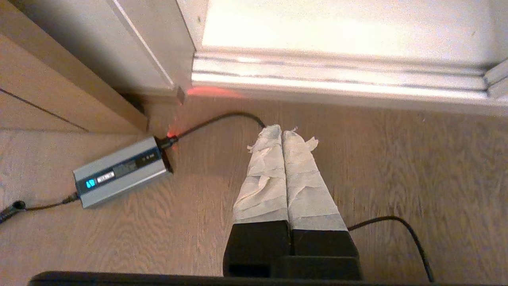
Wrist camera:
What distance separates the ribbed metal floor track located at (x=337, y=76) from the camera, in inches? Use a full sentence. From where the picture was taken, the ribbed metal floor track located at (x=337, y=76) is about 26.3 in away.
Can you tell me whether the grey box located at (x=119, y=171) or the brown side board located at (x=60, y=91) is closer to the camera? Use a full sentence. Comparing the grey box located at (x=119, y=171) and the brown side board located at (x=60, y=91), the smaller distance from the camera belongs to the brown side board.
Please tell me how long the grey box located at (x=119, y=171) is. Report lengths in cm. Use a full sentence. The longest visible dimension of the grey box located at (x=119, y=171) is 22.7 cm.
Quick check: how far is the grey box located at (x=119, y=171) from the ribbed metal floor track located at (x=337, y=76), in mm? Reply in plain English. Straight-line distance, the grey box located at (x=119, y=171) to the ribbed metal floor track located at (x=337, y=76): 600 mm.
